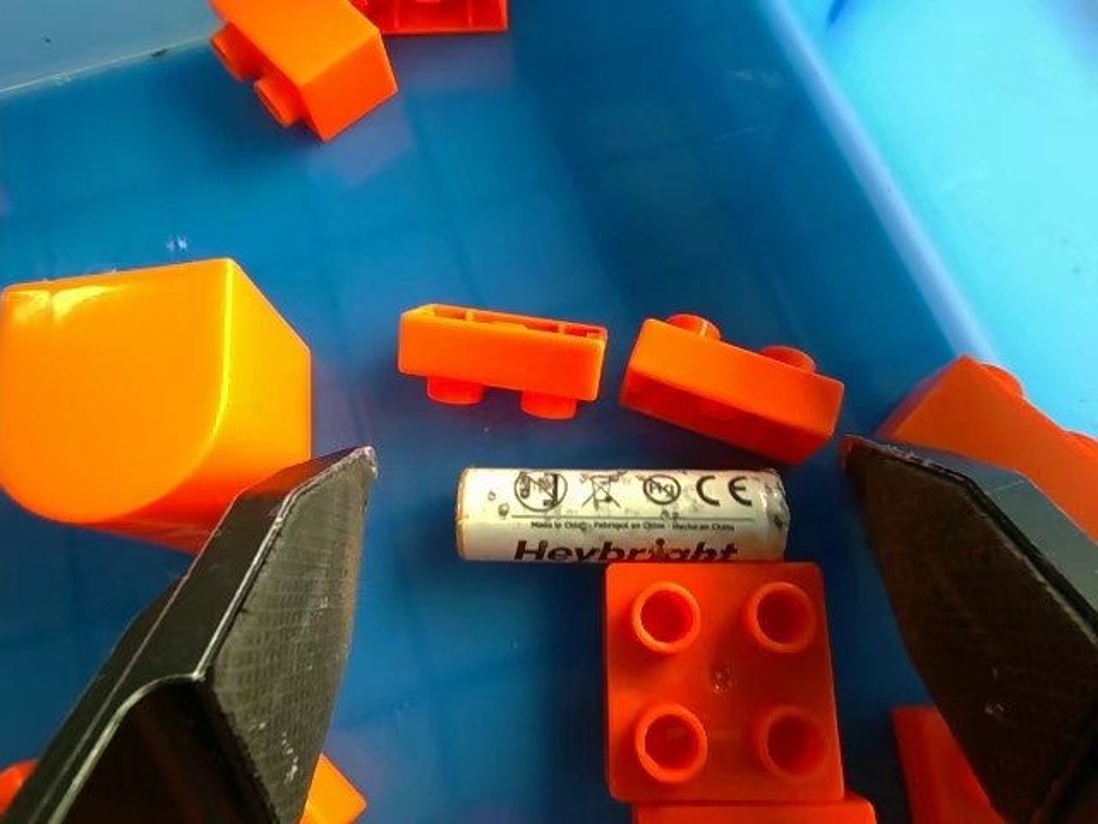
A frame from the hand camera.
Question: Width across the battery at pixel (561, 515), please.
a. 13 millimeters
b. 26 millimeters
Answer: a. 13 millimeters

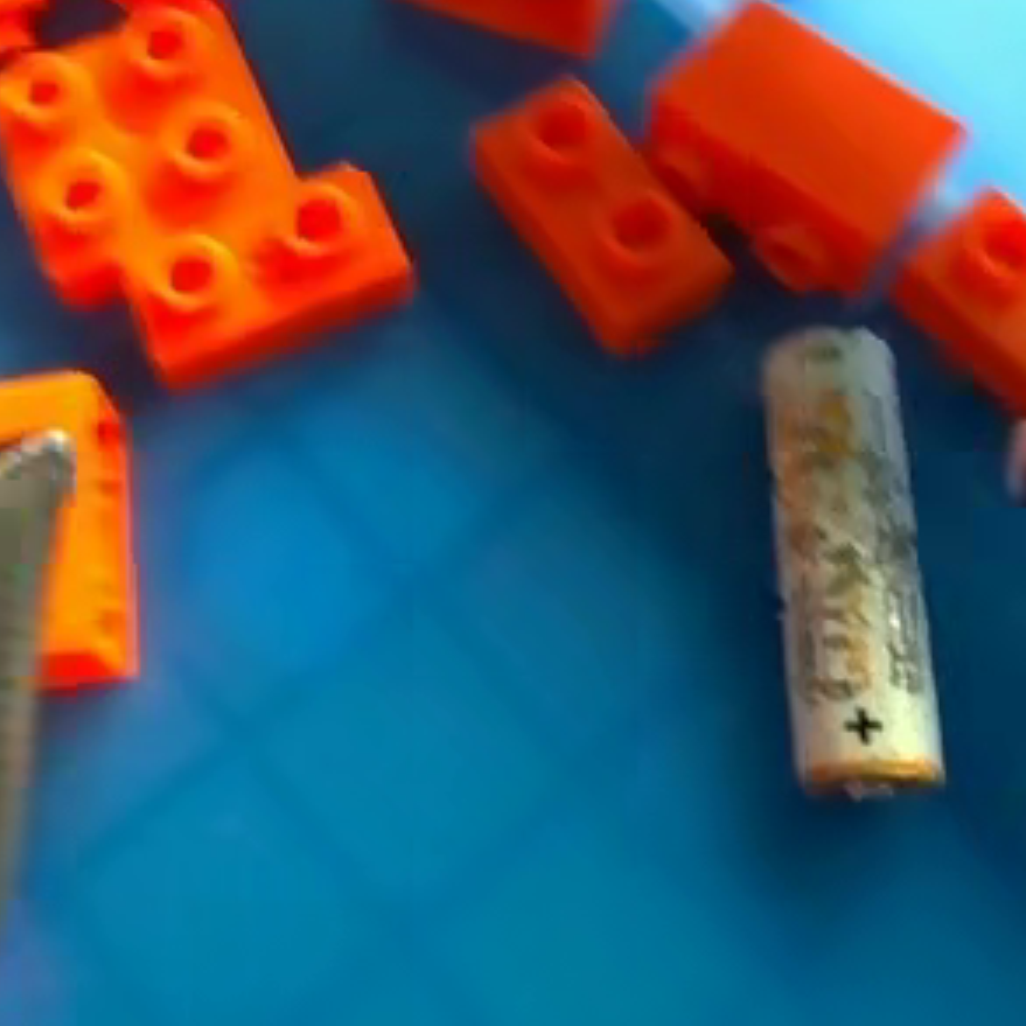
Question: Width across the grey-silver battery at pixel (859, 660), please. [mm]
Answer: 13 millimeters.

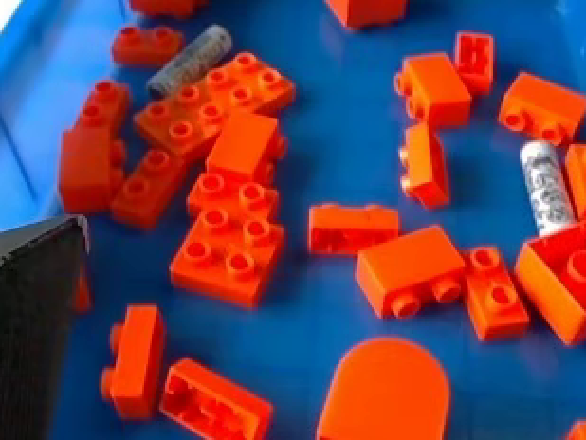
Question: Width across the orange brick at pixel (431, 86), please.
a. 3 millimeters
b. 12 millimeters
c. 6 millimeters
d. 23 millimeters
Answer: d. 23 millimeters

